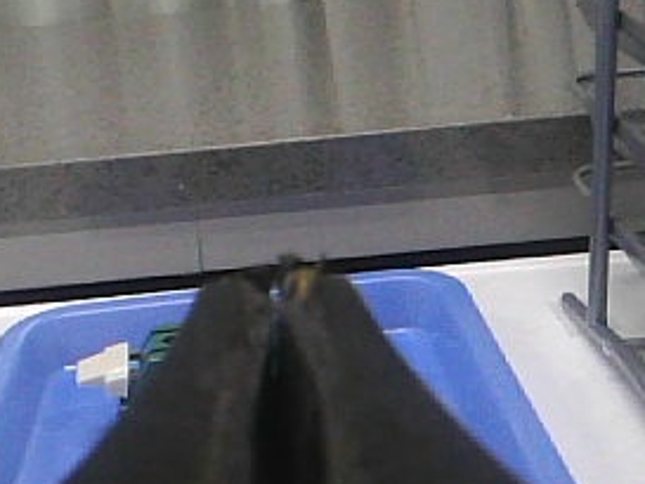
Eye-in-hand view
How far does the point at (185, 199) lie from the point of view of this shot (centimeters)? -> approximately 76.1 centimeters
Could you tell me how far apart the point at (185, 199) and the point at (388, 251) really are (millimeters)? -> approximately 141 millimeters
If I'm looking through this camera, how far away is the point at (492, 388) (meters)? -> approximately 0.557 meters
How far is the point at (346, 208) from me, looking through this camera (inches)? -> approximately 30.4 inches
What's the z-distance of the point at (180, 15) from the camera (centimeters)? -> approximately 127.2 centimeters
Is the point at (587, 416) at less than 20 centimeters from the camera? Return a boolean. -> false
